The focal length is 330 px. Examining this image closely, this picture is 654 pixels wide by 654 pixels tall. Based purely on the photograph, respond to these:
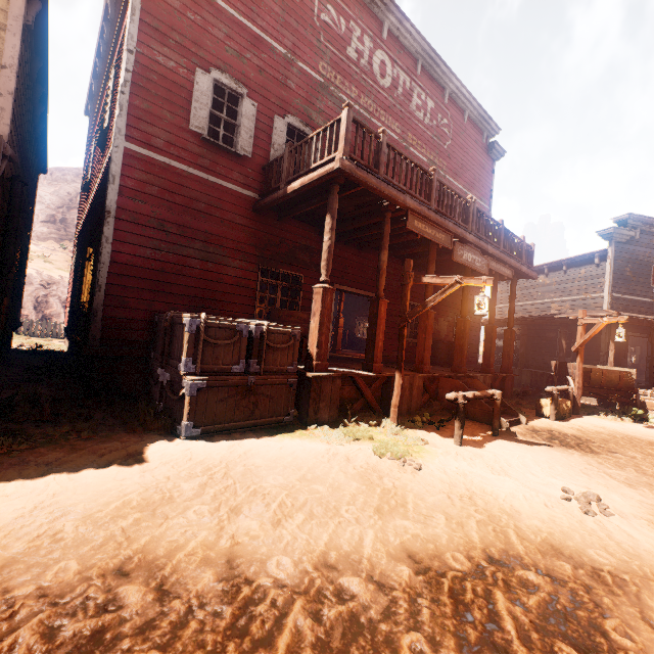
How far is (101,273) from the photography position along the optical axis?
6.22 metres

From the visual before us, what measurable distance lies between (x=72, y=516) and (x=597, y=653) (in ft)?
12.4

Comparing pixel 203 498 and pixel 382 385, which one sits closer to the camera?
pixel 203 498

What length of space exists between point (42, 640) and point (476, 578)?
2687 millimetres

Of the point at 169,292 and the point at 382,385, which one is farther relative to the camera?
the point at 382,385

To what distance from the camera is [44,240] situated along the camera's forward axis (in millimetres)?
33656

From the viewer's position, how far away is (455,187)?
14.5 meters

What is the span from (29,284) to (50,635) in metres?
28.2

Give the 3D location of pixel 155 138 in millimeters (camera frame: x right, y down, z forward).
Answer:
(-3533, -3892, 6750)

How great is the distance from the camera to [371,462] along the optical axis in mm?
4527

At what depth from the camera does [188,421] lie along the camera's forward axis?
15.3 ft

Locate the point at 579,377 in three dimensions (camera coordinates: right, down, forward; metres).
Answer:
(8.08, 1.62, 10.45)

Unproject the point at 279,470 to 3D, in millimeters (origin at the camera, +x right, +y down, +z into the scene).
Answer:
(-579, 1749, 3982)

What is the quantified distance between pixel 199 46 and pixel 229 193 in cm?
311

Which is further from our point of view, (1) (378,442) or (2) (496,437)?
(2) (496,437)

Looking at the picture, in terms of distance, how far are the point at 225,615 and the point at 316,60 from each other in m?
11.8

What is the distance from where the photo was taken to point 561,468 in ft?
16.6

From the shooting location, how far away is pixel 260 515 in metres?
2.96

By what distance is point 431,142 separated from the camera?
13.2m

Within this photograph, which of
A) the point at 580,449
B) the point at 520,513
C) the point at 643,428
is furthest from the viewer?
the point at 643,428

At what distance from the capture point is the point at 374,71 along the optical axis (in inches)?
428

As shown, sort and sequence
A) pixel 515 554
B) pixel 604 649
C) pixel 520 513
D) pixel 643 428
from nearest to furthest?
pixel 604 649
pixel 515 554
pixel 520 513
pixel 643 428

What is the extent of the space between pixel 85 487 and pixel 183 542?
1.39 m
